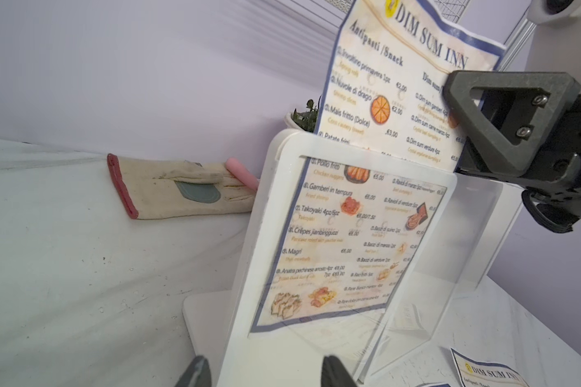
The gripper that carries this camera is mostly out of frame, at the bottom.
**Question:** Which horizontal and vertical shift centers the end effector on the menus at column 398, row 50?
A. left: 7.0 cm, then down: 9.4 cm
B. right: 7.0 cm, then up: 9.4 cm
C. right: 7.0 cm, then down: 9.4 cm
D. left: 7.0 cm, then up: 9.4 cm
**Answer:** B.

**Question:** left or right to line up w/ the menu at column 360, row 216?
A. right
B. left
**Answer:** A.

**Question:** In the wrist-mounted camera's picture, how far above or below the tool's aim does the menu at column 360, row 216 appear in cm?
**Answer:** Up: 0.7 cm

